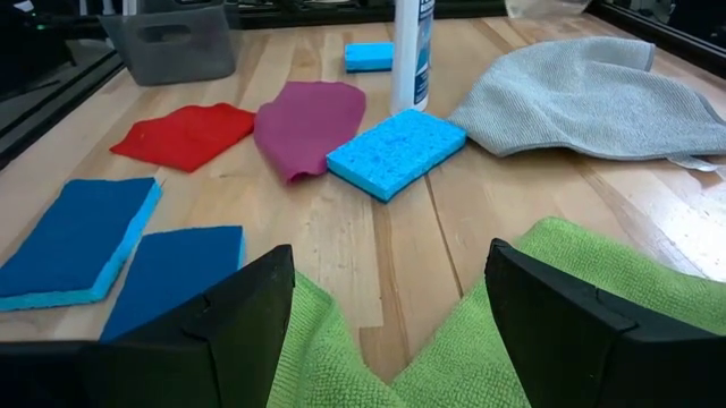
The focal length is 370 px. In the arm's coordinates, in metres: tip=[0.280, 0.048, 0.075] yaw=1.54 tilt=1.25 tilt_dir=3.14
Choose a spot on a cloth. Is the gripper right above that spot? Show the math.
Cloth: pixel (437, 376)
Going straight down, the gripper lands at: (400, 382)
Offset right in the image ≈ 0.016 m
Offset up in the image ≈ 0.002 m
Image right, in the arm's axes = (cos(yaw), sin(yaw)) = (cos(1.54), sin(1.54)) = (0.031, 1.000)
Image up, in the arm's axes = (-sin(yaw), cos(yaw)) = (-1.000, 0.031)
Move = offset right × image right + offset up × image up = 0.016 × (0.031, 1.000) + 0.002 × (-1.000, 0.031) = (-0.002, 0.016) m
Goal = tip + move = (0.280, 0.048) + (-0.002, 0.016) = (0.278, 0.064) m
Length of the move = √((-0.002)² + 0.016²) = 0.016 m
Lined up (within 0.02 m)? 0.016 < 0.02, so yes
